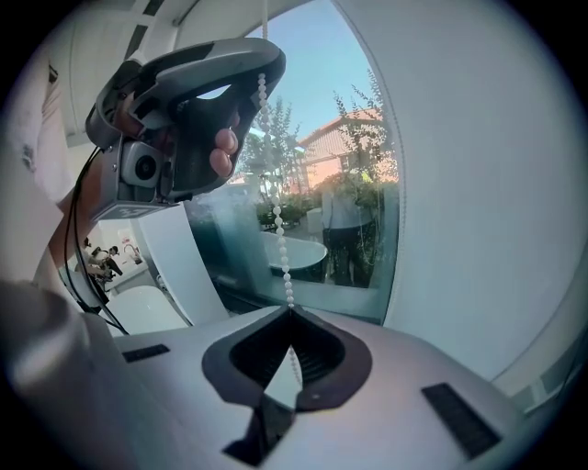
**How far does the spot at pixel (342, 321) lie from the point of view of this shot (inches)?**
3.0 inches or so.

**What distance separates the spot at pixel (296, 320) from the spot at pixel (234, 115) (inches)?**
Close to 6.4 inches.

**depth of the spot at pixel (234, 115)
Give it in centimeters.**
I'd estimate 8.0 centimeters.

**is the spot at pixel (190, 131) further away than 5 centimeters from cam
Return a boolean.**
true

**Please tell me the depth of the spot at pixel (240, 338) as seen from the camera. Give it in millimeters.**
The camera is 61 millimeters from the spot at pixel (240, 338).

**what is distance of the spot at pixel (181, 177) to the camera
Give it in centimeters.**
The spot at pixel (181, 177) sits about 9.4 centimeters away.

